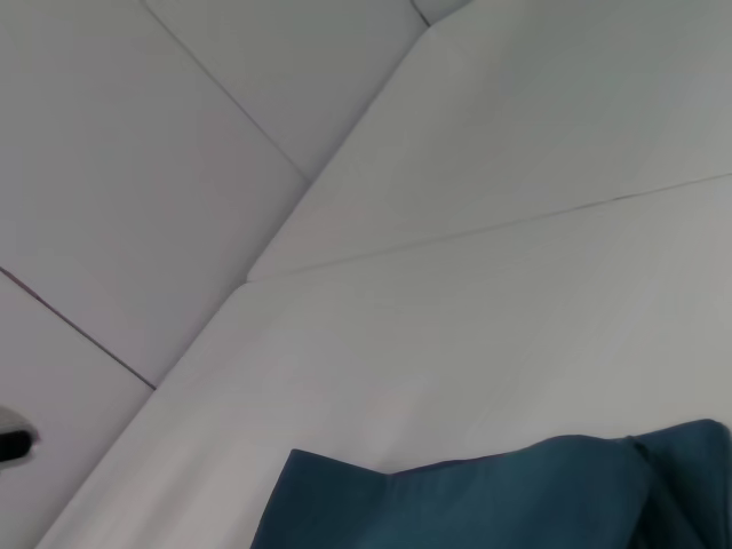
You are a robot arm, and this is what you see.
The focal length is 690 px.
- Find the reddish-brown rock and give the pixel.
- I can't see the reddish-brown rock here.
- Estimate the distance from the camera to the shirt located at x=480, y=504. Tell me briefly.
- Estimated at 0.369 m.
- Pick the farther one: point x=408, y=268 or point x=703, y=310. Tell me briefly.
- point x=408, y=268
